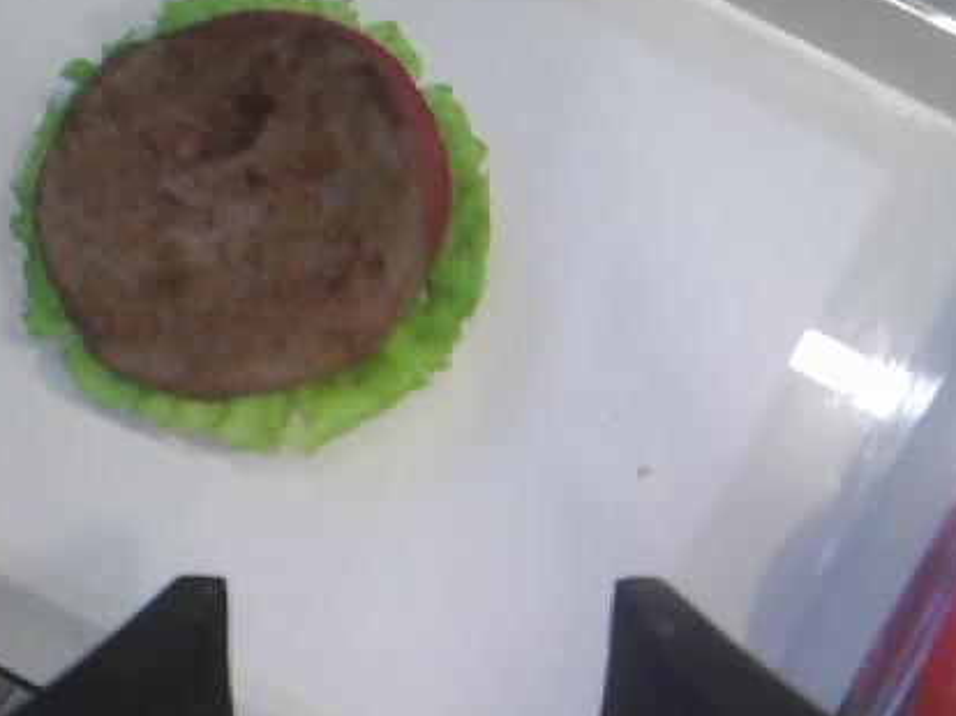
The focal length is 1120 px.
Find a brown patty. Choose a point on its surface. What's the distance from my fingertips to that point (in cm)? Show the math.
Where the fingertips would meet: pixel (417, 660), depth ≈ 12.2 cm
Brown patty: pixel (234, 209), depth ≈ 25.9 cm
Forward = object depth − fingertip depth = 25.9 − 12.2 = 13.7 cm
Right of the fingertips ≈ -4.3 cm
Down from the fingertips ≈ -7.6 cm
Distance = √(forward² + right² + down²) = √(13.7² + (-4.3)² + (-7.6)²) = 16.2 cm
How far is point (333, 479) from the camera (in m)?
0.301
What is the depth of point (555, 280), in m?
0.303
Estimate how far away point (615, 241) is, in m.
0.303
